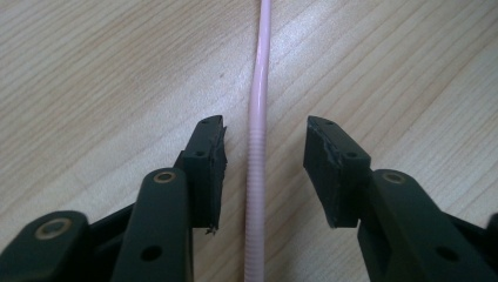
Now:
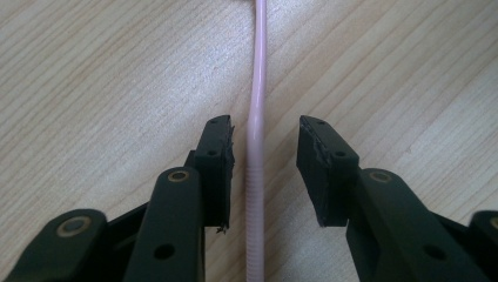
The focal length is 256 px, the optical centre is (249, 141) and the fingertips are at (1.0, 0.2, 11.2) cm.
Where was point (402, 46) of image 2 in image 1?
[395, 33]
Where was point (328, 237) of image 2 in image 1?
[338, 240]
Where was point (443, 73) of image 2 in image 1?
[437, 57]
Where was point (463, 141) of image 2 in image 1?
[463, 124]
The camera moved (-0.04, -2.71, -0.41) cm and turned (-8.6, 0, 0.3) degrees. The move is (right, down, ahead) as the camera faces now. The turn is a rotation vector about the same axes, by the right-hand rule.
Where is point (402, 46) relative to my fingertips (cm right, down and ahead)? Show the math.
In image 1: (395, 33)
Lens distortion: small
Without the rotation = (395, 33) rotated by (8.6, 0, -0.3) degrees = (406, -17)
Parallax in y = -17 - 46 = -63 px
Pixels from centre = -17 - 141 = -158 px
Depth = (focal length * move down - pixels from centre * move ahead) / parallax = (256 * (-2.71) - (-158) * (-0.41)) / (-63) = (-693.76 - 64.78) / (-63) = -758.54 / (-63) = 12.0 cm
Right of the camera = (x - centre x) * depth / focal length = (402 - 249) * 12.0 / 256 = 7.2 cm
Down from the camera = (y - centre y) * depth / focal length = (46 - 141) * 12.0 / 256 = -4.5 cm
Offset = (right, down, depth) - fingertips = (7.2, -4.5, 12.0) - (1.0, 0.2, 11.2) = (6.2, -4.7, 0.8) cm
If I closed now, would that point be between the fingertips? no
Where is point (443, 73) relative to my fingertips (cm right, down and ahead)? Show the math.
In image 1: (437, 57)
Lens distortion: small
Without the rotation = (437, 57) rotated by (8.6, 0, -0.3) degrees = (449, 11)
Parallax in y = 11 - 73 = -62 px
Pixels from centre = 11 - 141 = -130 px
Depth = (focal length * move down - pixels from centre * move ahead) / parallax = (256 * (-2.71) - (-130) * (-0.41)) / (-62) = (-693.76 - 53.3) / (-62) = -747.06 / (-62) = 12.0 cm
Right of the camera = (x - centre x) * depth / focal length = (443 - 249) * 12.0 / 256 = 9.1 cm
Down from the camera = (y - centre y) * depth / focal length = (73 - 141) * 12.0 / 256 = -3.2 cm
Offset = (right, down, depth) - fingertips = (9.1, -3.2, 12.0) - (1.0, 0.2, 11.2) = (8.1, -3.4, 0.8) cm
If I closed now, would that point be between the fingertips? no
